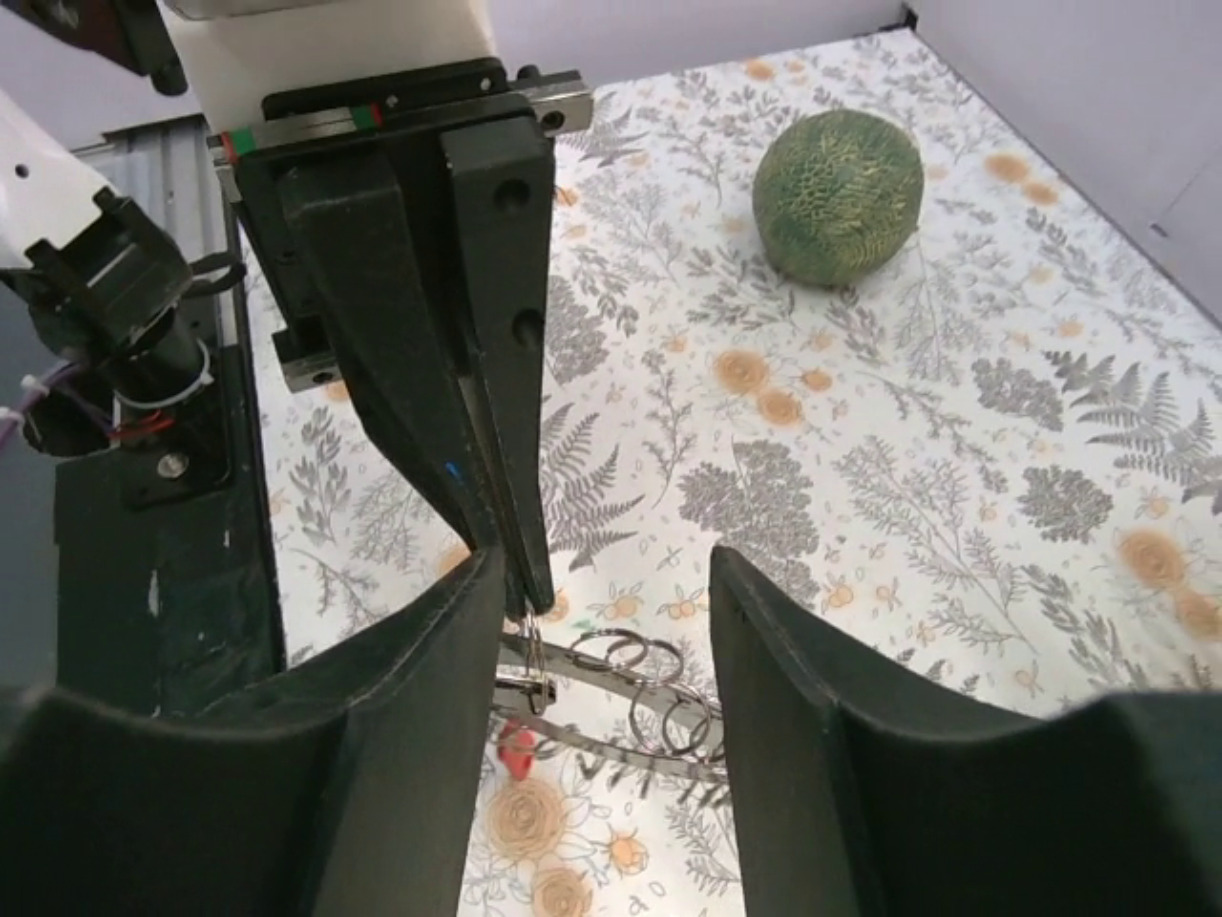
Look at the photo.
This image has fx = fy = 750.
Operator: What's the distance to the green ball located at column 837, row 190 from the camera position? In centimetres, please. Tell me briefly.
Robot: The green ball located at column 837, row 190 sits 49.6 cm from the camera.
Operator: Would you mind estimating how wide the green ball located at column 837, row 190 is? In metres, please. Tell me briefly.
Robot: Measured across, the green ball located at column 837, row 190 comes to 0.115 m.
